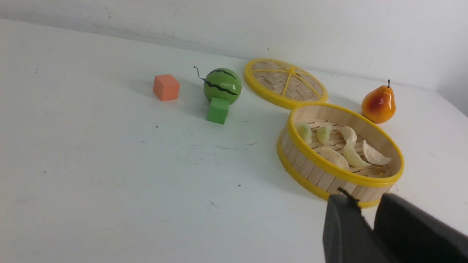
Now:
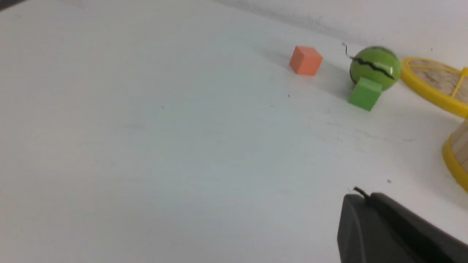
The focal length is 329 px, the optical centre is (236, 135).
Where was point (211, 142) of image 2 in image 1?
[95, 194]
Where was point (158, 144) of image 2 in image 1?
[48, 212]
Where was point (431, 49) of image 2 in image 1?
[268, 50]
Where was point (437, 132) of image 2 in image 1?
[274, 129]
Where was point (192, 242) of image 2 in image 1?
out of view
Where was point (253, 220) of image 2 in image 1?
[141, 253]
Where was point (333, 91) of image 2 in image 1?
[194, 111]
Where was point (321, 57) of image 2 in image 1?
[178, 84]
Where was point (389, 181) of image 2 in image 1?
[239, 185]
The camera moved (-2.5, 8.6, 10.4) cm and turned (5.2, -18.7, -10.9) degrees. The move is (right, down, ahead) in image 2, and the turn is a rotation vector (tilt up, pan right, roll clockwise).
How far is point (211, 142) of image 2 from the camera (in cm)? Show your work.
Same point in image 1: (95, 194)
Lens distortion: small
Corrected for the turn = (95, 194) rotated by (-5.2, 18.7, 10.9) degrees = (198, 203)
Parallax in y = 203 − 142 = 61 px
Pixels from centre = 203 − 135 = 68 px
Depth = (focal length × move down − pixels from centre × move ahead) ÷ parallax = (329 × 8.6 − 68 × 10.4) ÷ 61 = (2829.4 − 707.2) ÷ 61 = 2122.2 ÷ 61 = 34.8 cm
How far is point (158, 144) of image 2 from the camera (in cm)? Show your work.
Same point in image 1: (48, 212)
Lens distortion: small
Corrected for the turn = (48, 212) rotated by (-5.2, 18.7, 10.9) degrees = (157, 209)
Parallax in y = 209 − 144 = 65 px
Pixels from centre = 209 − 135 = 74 px
Depth = (focal length × move down − pixels from centre × move ahead) ÷ parallax = (329 × 8.6 − 74 × 10.4) ÷ 65 = (2829.4 − 769.6) ÷ 65 = 2059.8 ÷ 65 = 31.7 cm
